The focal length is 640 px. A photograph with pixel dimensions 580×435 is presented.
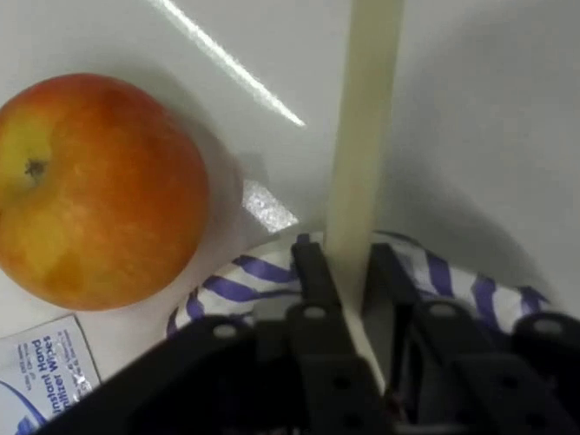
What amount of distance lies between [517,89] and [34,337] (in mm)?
200

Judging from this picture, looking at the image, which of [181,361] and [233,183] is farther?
[233,183]

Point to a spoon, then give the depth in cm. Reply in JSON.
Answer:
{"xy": [360, 156], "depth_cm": 15.9}

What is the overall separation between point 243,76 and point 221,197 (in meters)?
0.044

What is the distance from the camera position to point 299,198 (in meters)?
0.228

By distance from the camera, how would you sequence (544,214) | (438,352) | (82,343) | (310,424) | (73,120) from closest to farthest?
(310,424) < (438,352) < (73,120) < (544,214) < (82,343)

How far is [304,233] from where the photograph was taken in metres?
0.229

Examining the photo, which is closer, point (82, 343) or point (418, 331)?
point (418, 331)

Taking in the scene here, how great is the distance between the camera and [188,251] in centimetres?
20.4

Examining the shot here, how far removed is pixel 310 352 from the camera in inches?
4.49

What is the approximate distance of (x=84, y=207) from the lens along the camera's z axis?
172 mm

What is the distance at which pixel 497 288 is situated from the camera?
0.195 m

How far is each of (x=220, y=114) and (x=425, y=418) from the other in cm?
13.7

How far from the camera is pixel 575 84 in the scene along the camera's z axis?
213 millimetres

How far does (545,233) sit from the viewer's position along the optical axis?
0.219 meters

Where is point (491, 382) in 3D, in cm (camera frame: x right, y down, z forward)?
(3.1, 2.5, 10.1)

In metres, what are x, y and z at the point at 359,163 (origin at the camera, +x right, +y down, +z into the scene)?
(0.017, -0.013, 0.160)
